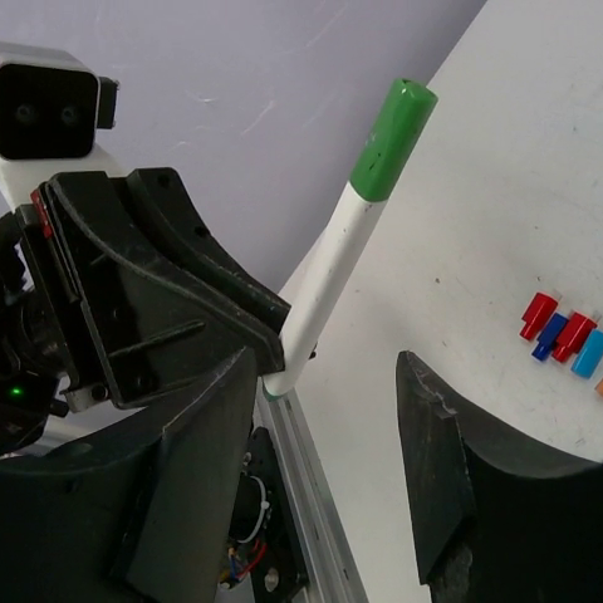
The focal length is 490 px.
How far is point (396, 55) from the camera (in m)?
0.626
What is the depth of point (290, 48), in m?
0.585
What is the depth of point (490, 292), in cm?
40.3
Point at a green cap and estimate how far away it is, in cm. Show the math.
Location: (411, 101)
Edge pixels: (362, 198), (419, 83)
Size in pixels = sqrt((419 - 362)**2 + (198 - 83)**2) = 128 px
True size ~ 3.1 cm
Depth = focal length * true size / size in pixels = 490 * 3.1 / 128 = 11.9 cm
